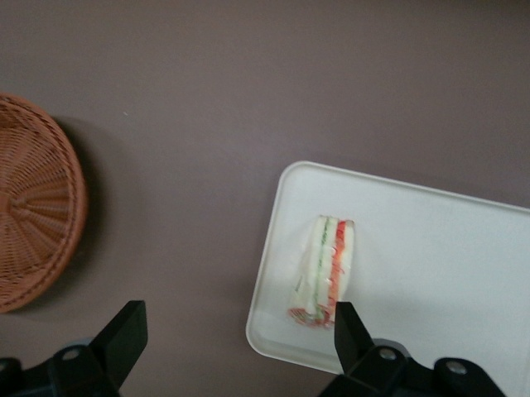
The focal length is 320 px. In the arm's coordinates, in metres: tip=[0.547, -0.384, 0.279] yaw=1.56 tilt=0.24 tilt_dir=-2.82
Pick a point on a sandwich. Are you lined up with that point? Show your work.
Sandwich: at (326, 271)
Going straight down, the gripper lands at: (273, 252)
Offset right in the image ≈ 0.068 m
Offset up in the image ≈ -0.021 m
Image right, in the arm's axes = (cos(yaw), sin(yaw)) = (cos(1.56), sin(1.56)) = (0.011, 1.000)
Image up, in the arm's axes = (-sin(yaw), cos(yaw)) = (-1.000, 0.011)
Move = offset right × image right + offset up × image up = 0.068 × (0.011, 1.000) + (-0.021) × (-1.000, 0.011) = (0.022, 0.068) m
Goal = tip + move = (0.547, -0.384) + (0.022, 0.068) = (0.569, -0.316) m
Distance to move = √(0.022² + 0.068²) = 0.071 m
Lined up (within 0.02 m)? 0.071 ≥ 0.02, so no
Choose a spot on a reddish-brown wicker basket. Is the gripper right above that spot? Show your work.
Reddish-brown wicker basket: at (32, 224)
Going straight down, the gripper lands at: (273, 252)
Offset right in the image ≈ -0.338 m
Offset up in the image ≈ 0.043 m
Image right, in the arm's axes = (cos(yaw), sin(yaw)) = (cos(1.56), sin(1.56)) = (0.011, 1.000)
Image up, in the arm's axes = (-sin(yaw), cos(yaw)) = (-1.000, 0.011)
Move = offset right × image right + offset up × image up = -0.338 × (0.011, 1.000) + 0.043 × (-1.000, 0.011) = (-0.047, -0.338) m
Goal = tip + move = (0.547, -0.384) + (-0.047, -0.338) = (0.500, -0.722) m
Distance to move = √((-0.047)² + (-0.338)²) = 0.341 m
Lined up (within 0.02 m)? 0.341 ≥ 0.02, so no
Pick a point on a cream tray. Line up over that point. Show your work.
Cream tray: at (439, 273)
Going straight down, the gripper lands at: (273, 252)
Offset right in the image ≈ 0.216 m
Offset up in the image ≈ -0.028 m
Image right, in the arm's axes = (cos(yaw), sin(yaw)) = (cos(1.56), sin(1.56)) = (0.011, 1.000)
Image up, in the arm's axes = (-sin(yaw), cos(yaw)) = (-1.000, 0.011)
Move = offset right × image right + offset up × image up = 0.216 × (0.011, 1.000) + (-0.028) × (-1.000, 0.011) = (0.030, 0.216) m
Goal = tip + move = (0.547, -0.384) + (0.030, 0.216) = (0.577, -0.168) m
Distance to move = √(0.030² + 0.216²) = 0.218 m
Lined up before the move (within 0.02 m)? 0.218 ≥ 0.02, so no
